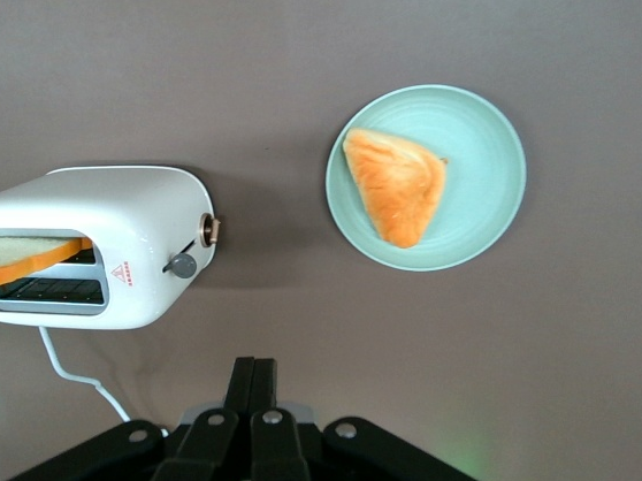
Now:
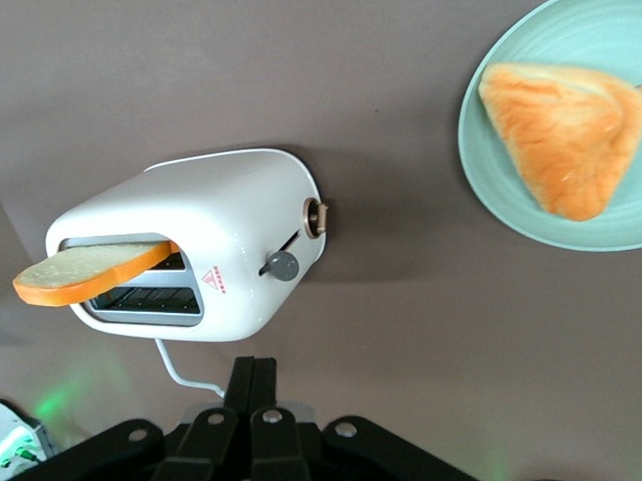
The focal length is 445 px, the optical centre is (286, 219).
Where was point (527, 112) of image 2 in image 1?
[373, 166]
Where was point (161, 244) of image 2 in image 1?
[75, 240]
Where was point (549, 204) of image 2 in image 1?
[384, 234]
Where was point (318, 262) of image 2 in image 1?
[205, 269]
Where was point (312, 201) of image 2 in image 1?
[207, 216]
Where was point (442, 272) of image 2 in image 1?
[306, 282]
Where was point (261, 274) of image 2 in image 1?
[164, 271]
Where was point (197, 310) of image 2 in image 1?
[101, 300]
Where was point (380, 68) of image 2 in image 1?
[272, 116]
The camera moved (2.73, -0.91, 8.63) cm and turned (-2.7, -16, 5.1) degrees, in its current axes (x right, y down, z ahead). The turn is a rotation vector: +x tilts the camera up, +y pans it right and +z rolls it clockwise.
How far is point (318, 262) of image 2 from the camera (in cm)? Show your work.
Match in image 1: (205, 269)
Lens distortion: small
Without the rotation = (205, 269) rotated by (2.7, 16, -5.1) degrees = (334, 249)
Parallax in x = 334 − 318 = 16 px
Pixels from centre = 334 − 286 = 48 px
Depth = (focal length × move right − pixels from centre × move ahead) ÷ parallax = (445 × 2.73 − 48 × 8.63) ÷ 16 = (1214.85 − 414.24) ÷ 16 = 800.61 ÷ 16 = 50.0 cm
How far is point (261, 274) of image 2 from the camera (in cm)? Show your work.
Match in image 1: (164, 271)
Lens distortion: small
Without the rotation = (164, 271) rotated by (2.7, 16, -5.1) degrees = (295, 253)
Parallax in x = 295 − 261 = 34 px
Pixels from centre = 295 − 286 = 9 px
Depth = (focal length × move right − pixels from centre × move ahead) ÷ parallax = (445 × 2.73 − 9 × 8.63) ÷ 34 = (1214.85 − 77.67) ÷ 34 = 1137.18 ÷ 34 = 33.4 cm
